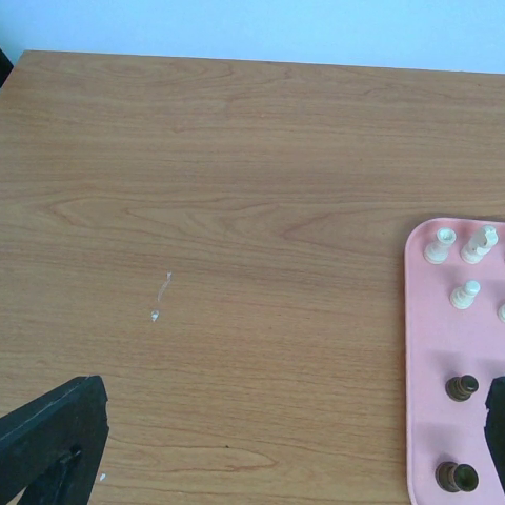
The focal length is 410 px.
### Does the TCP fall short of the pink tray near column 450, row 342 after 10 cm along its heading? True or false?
true

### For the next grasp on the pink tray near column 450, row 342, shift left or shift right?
right

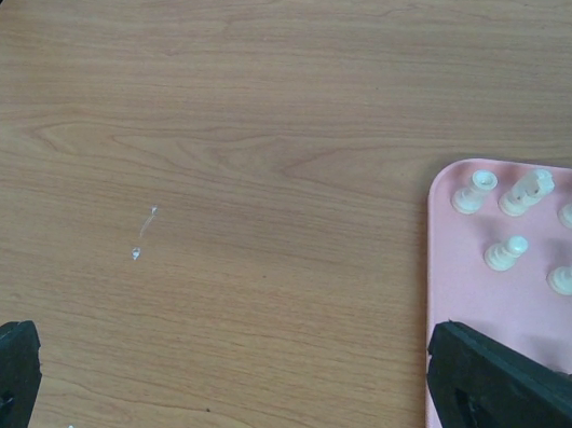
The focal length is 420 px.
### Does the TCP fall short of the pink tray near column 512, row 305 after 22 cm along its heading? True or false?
false

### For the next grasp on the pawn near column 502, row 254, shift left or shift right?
right

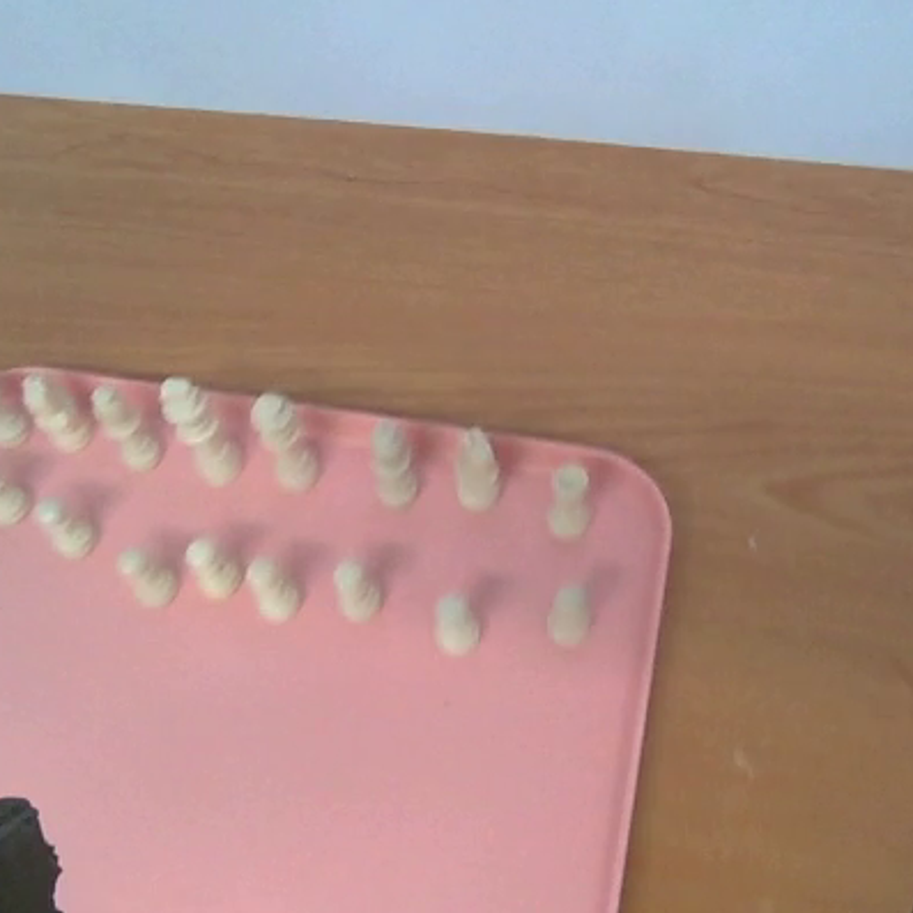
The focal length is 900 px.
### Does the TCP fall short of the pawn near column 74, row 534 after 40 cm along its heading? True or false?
false

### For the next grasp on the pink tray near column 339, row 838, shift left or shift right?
left

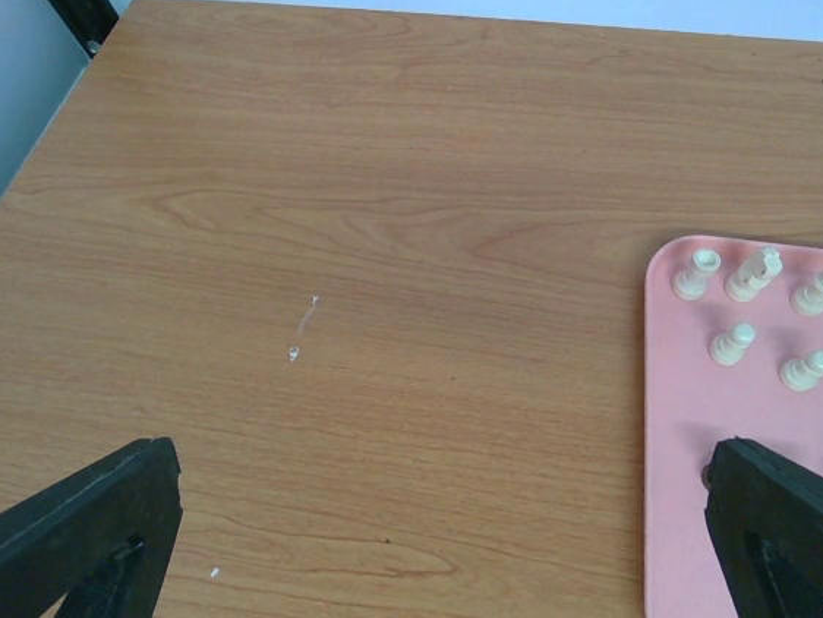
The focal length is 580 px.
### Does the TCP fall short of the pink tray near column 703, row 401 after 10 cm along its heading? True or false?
true

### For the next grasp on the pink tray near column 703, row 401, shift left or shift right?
right

